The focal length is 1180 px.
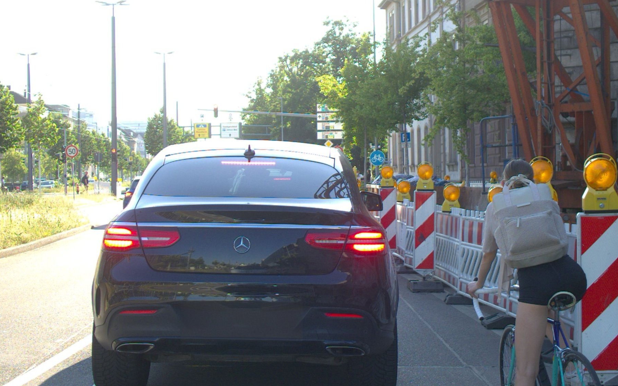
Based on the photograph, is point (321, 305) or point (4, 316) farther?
point (4, 316)

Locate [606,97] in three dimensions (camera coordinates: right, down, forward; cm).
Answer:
(379, -121, 1494)

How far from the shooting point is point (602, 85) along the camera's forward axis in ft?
48.8

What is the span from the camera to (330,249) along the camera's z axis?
7076mm

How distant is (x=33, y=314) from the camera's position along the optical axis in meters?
12.2

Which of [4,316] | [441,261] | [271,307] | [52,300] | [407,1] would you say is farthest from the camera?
[407,1]

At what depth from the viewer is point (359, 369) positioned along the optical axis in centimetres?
766

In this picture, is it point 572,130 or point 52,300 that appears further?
point 572,130

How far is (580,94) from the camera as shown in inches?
628

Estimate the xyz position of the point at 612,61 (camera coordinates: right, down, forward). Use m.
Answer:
(4.01, -1.72, 15.54)

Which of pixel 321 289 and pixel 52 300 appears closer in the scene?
pixel 321 289

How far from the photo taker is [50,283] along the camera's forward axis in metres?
15.6

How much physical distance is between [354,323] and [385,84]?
121 ft

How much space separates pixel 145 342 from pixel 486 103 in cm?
2437

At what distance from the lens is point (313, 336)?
23.0 feet

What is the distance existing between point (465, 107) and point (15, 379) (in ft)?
75.9

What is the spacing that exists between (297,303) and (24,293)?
8.11 meters

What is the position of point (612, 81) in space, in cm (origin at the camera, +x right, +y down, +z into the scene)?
(393, -143, 1521)

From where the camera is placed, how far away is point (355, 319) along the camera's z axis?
7.02m

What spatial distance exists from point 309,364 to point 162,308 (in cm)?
118

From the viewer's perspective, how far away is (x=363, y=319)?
7009 mm

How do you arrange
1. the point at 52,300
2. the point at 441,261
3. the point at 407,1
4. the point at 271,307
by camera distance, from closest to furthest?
1. the point at 271,307
2. the point at 52,300
3. the point at 441,261
4. the point at 407,1

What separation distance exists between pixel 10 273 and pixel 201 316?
11.0 meters
